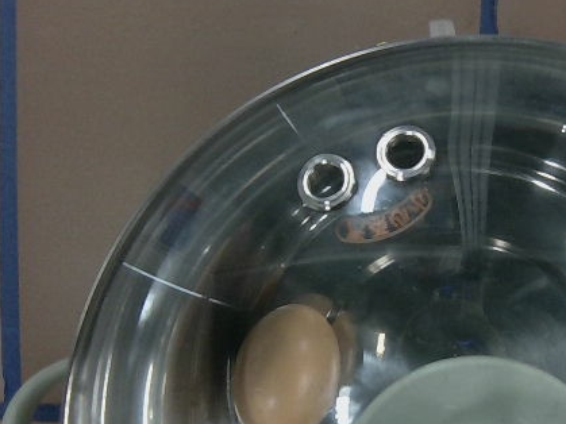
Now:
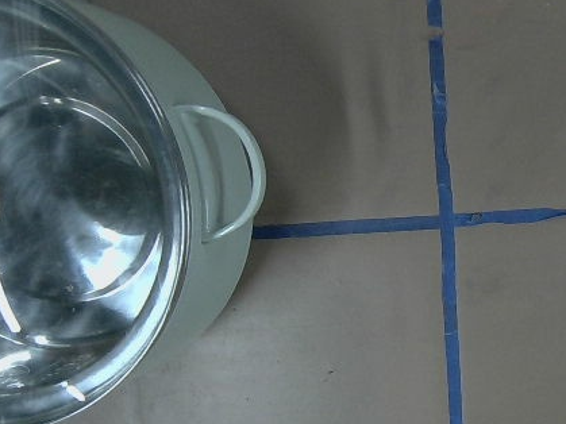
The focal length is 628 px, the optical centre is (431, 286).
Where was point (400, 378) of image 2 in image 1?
out of view
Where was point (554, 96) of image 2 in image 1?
out of view
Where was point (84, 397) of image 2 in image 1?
out of view
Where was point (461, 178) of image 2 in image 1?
out of view
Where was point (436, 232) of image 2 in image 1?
out of view
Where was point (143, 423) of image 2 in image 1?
out of view
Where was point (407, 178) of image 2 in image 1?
out of view
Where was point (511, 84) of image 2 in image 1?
out of view
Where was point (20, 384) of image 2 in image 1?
out of view
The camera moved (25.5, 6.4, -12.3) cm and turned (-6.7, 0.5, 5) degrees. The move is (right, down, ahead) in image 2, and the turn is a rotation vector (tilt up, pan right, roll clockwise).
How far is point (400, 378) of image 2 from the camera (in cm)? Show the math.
In image 1: out of view, so can't triangulate
Depth ≈ 47.6 cm
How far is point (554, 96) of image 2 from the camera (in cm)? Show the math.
In image 1: out of view, so can't triangulate
Depth ≈ 44.0 cm
